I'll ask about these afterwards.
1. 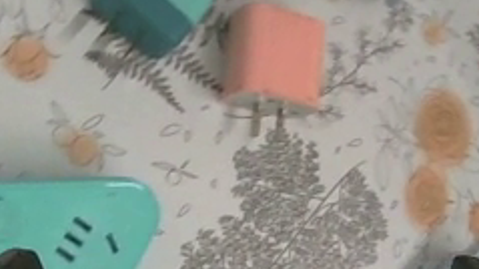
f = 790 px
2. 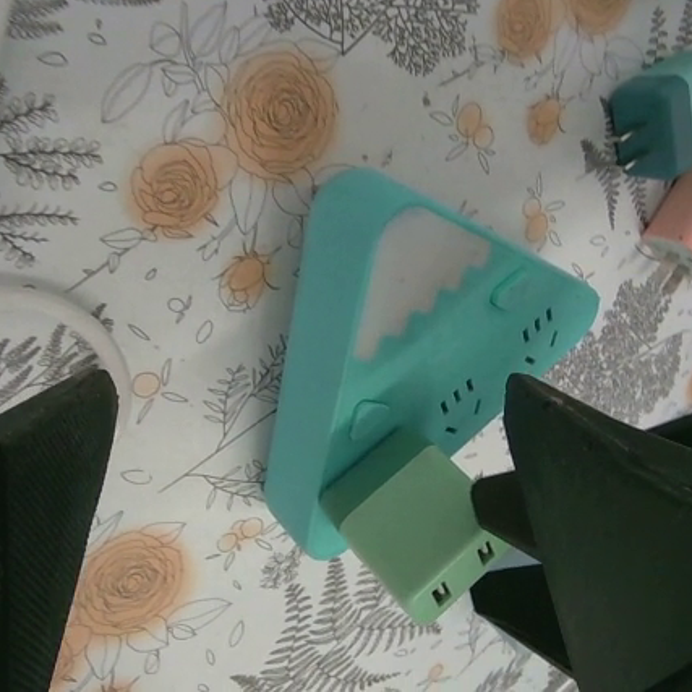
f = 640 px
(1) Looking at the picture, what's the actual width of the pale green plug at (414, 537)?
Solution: around 0.049 meters
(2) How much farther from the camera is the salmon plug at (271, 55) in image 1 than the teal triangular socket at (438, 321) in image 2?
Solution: 0.143 meters
